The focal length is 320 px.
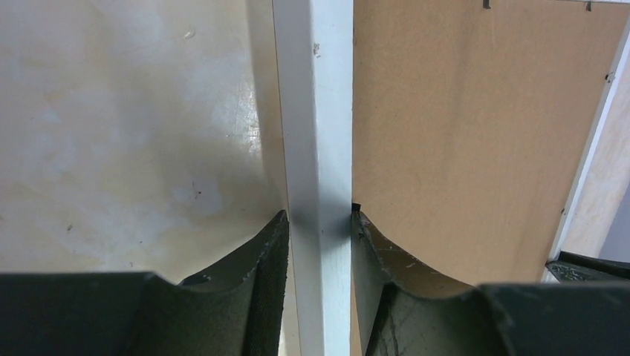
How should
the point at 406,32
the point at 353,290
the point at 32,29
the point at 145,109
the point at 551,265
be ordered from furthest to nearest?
the point at 551,265
the point at 353,290
the point at 406,32
the point at 145,109
the point at 32,29

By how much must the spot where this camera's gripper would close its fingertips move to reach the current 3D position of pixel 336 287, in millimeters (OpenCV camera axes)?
(8, 33, 5)

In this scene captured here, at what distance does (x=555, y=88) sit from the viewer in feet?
0.805

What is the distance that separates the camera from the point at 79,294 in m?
0.032

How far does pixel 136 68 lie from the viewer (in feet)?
0.330

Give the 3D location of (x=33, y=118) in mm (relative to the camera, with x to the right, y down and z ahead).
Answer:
(-82, -17, 90)

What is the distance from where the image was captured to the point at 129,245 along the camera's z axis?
117 mm

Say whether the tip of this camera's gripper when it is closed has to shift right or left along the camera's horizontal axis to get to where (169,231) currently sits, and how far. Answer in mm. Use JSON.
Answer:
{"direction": "left", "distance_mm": 59}

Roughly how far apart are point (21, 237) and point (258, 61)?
0.096 meters

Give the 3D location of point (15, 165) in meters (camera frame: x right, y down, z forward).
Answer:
(-0.088, -0.004, 0.091)

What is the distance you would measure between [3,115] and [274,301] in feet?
0.300

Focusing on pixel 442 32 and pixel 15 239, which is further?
pixel 442 32

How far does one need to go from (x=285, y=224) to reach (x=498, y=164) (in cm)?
18.4

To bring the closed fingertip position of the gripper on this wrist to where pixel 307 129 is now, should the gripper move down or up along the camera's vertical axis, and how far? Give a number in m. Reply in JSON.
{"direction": "up", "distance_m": 0.038}

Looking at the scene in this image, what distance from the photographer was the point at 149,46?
0.329 ft

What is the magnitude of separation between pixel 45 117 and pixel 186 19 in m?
0.051

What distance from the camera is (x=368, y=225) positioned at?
0.410 ft

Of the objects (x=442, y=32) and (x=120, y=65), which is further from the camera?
(x=442, y=32)

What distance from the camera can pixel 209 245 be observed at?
0.446 feet

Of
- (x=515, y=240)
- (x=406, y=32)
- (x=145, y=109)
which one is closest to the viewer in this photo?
(x=145, y=109)

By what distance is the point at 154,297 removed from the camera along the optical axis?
0.033m

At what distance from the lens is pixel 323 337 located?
0.162 m

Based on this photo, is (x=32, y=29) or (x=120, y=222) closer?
(x=32, y=29)

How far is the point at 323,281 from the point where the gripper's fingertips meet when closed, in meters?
0.028

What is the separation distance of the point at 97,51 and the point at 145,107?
2.0 cm

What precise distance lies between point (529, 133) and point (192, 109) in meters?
0.247

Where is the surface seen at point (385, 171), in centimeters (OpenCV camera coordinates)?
(3.5, -0.3, 17.4)
